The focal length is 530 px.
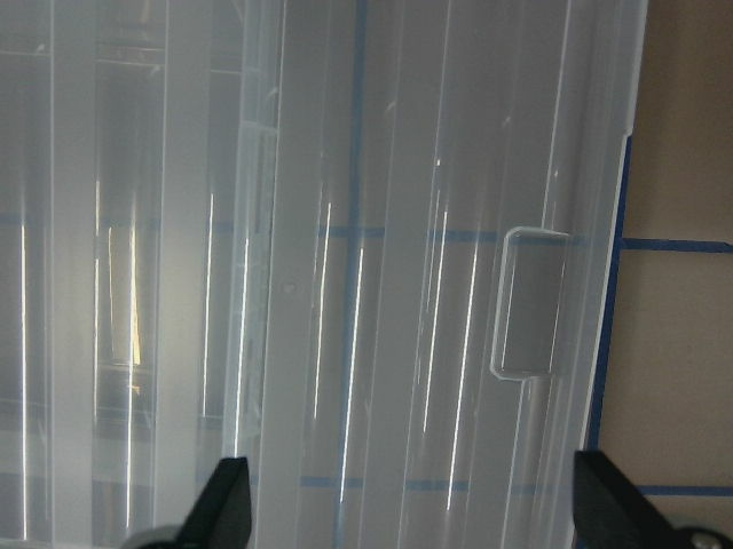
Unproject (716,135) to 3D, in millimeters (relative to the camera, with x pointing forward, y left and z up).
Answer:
(469, -308, 123)

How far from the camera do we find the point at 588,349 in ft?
1.013

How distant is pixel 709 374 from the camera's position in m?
0.502

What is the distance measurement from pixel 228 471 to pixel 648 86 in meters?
0.480

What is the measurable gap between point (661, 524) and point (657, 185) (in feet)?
1.423

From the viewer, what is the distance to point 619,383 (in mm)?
501

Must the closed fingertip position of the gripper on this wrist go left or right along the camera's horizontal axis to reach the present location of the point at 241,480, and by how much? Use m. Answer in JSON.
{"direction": "left", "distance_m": 0.045}

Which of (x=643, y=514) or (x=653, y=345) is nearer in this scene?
(x=643, y=514)

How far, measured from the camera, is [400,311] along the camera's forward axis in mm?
455

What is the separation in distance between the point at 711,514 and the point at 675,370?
15.9cm

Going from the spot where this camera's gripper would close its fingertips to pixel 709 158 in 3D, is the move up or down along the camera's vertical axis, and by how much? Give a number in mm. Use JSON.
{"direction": "up", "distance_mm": 161}

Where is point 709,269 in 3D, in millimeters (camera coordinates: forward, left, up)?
(487, -312, 5)

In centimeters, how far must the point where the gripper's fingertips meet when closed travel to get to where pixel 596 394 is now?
40.1

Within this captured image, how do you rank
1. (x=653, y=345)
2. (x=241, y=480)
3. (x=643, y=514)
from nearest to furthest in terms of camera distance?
1. (x=643, y=514)
2. (x=241, y=480)
3. (x=653, y=345)

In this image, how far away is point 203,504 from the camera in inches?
4.75

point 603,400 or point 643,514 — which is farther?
point 603,400

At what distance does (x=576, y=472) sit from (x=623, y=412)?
0.414m

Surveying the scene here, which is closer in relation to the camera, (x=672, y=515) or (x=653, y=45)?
(x=653, y=45)

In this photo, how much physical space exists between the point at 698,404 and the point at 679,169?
0.223 m

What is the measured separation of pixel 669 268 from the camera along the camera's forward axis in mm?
486

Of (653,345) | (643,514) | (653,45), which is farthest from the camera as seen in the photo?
(653,345)

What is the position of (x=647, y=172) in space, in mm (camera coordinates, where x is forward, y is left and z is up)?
(473, -248, 91)

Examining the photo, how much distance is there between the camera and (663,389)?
1.651 feet

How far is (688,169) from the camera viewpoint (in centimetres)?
47.3

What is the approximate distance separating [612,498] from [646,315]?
0.422 meters

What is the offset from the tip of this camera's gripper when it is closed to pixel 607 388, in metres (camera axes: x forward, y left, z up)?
(0.341, -0.213, -0.050)

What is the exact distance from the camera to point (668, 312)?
1.615 ft
